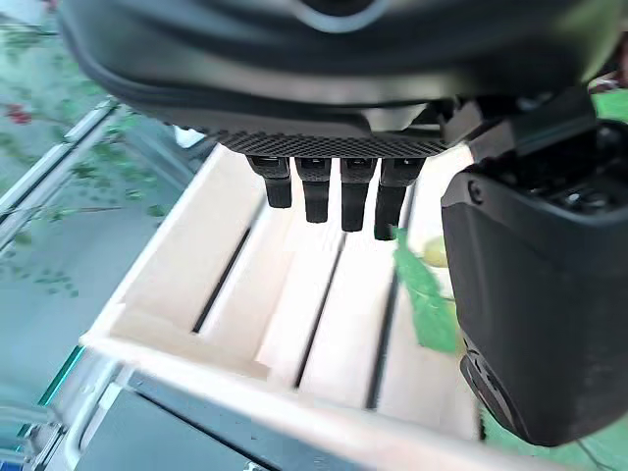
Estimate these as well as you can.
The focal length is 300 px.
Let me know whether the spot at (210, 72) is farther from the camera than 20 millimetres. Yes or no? Yes.
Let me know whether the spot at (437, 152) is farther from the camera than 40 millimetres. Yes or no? Yes.
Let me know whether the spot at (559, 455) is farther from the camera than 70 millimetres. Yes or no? Yes.
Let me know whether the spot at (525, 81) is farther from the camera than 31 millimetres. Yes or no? Yes.
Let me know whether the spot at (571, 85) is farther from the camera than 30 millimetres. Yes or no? Yes.
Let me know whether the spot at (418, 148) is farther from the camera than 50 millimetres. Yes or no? Yes.
